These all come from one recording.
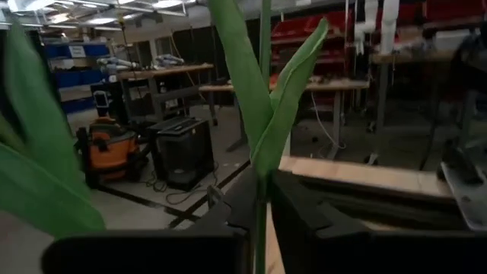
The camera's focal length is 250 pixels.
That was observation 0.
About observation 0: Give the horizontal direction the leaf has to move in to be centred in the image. right
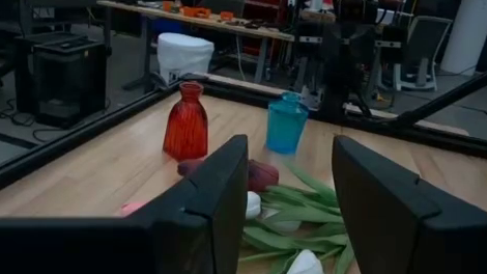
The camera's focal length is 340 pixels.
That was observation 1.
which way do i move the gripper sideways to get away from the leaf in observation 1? left
